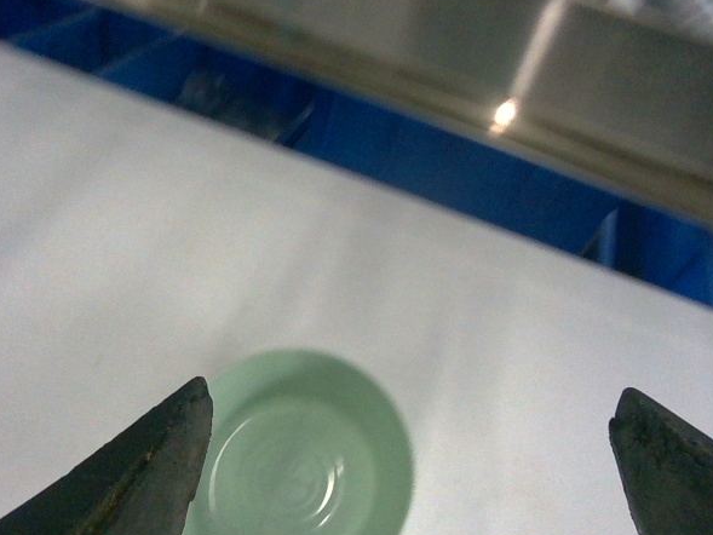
What is the depth value of the green bowl at (x=306, y=465)?
Answer: roughly 27.7 cm
What is the depth value of the surface at (x=27, y=477)?
Answer: roughly 25.2 cm
What is the depth value of the surface at (x=406, y=522)?
Answer: roughly 26.4 cm
What is the depth value of the surface at (x=5, y=454)?
Answer: roughly 25.7 cm
What is the depth value of the surface at (x=257, y=55)?
Answer: roughly 36.6 cm
What is the depth value of the surface at (x=88, y=162)?
Answer: roughly 39.0 cm
Which is nearest the camera out of the surface at (x=36, y=517) and the surface at (x=10, y=176)?
Answer: the surface at (x=36, y=517)
The surface at (x=36, y=517) to the green bowl at (x=306, y=465), how far?
Answer: roughly 22.9 cm
